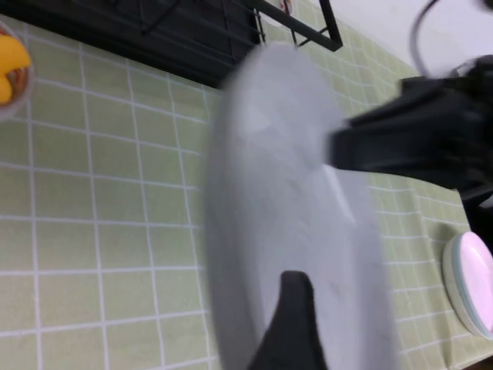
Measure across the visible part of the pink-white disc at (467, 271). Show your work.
Physical size ≈ 18.0 cm
Edge pixels: (467, 232), (467, 329)
Size in the image = 329 − 232 = 97 px
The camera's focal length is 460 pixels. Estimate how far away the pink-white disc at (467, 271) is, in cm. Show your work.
Distance from the camera = focal length × physical size ÷ size in the image = 460 × 18.0 ÷ 97 = 85.4 cm
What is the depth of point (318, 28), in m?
0.85
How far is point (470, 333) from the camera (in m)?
0.80
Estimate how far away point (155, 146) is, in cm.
47.6
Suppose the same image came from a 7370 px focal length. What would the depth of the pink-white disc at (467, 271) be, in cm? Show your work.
Distance from the camera = focal length × physical size ÷ size in the image = 7370 × 18.0 ÷ 97 = 1367.6 cm
